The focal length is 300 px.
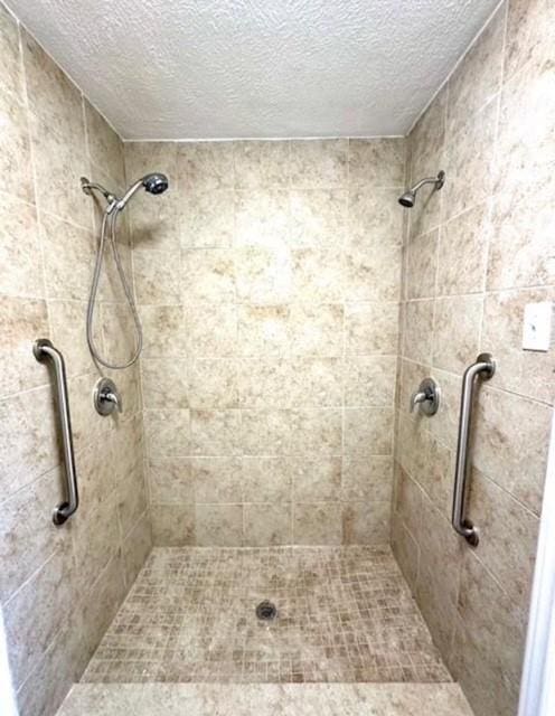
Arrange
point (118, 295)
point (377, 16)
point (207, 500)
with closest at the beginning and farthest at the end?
point (377, 16), point (118, 295), point (207, 500)

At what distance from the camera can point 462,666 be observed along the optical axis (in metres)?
1.02

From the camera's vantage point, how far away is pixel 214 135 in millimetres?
1412

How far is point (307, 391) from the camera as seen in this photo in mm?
1602

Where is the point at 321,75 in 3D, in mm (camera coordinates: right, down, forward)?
(157, -1004, 1058)

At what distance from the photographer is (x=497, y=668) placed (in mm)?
864

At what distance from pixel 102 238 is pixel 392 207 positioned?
1327 millimetres

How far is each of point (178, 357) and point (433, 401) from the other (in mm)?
1229

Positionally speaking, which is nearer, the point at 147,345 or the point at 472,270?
the point at 472,270

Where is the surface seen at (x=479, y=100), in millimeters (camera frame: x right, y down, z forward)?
(628, -802, 925)

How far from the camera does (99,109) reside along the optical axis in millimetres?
1235

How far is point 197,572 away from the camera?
1.57m

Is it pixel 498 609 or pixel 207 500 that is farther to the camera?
pixel 207 500

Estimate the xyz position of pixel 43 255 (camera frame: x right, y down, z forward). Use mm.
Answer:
(-759, -332, 964)

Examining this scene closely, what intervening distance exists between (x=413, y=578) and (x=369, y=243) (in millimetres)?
1624

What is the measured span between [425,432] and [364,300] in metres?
0.70

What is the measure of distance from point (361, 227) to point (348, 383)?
80cm

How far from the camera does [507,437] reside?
0.82 metres

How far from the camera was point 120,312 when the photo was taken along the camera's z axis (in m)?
1.41

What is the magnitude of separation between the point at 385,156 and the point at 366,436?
4.68ft

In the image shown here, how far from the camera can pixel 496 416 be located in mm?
859

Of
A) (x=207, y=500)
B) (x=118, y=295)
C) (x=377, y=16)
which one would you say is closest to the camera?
(x=377, y=16)
